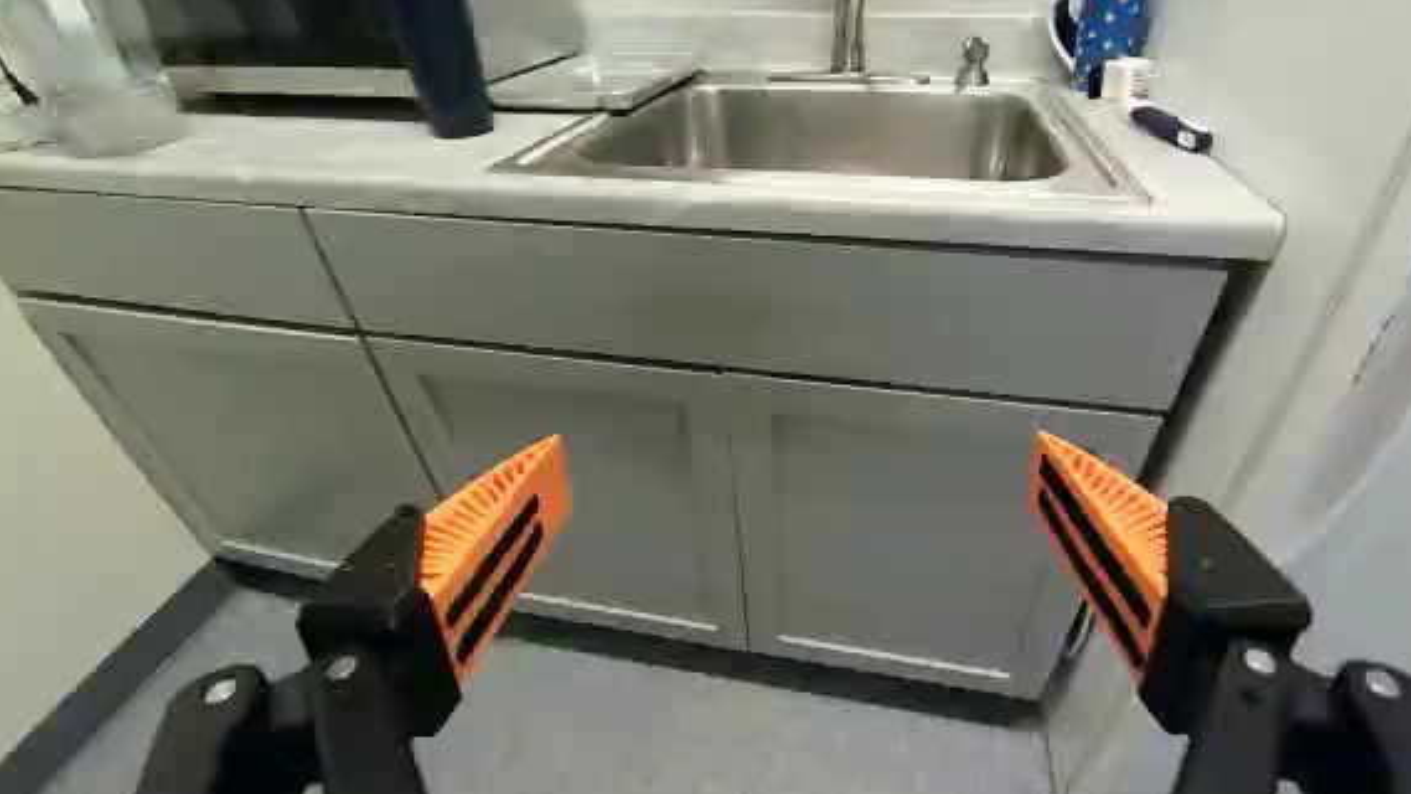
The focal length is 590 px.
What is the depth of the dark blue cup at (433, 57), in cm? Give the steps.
True size ≈ 7.8 cm
Edges: (405, 64), (478, 46)
Apparent size = √((478 − 405)² + (64 − 46)²) = 75 px
Distance from the camera = focal length × true size / apparent size = 590 × 7.8 / 75 = 61.4 cm
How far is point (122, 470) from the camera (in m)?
0.935
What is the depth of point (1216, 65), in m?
0.595
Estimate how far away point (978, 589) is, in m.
0.759
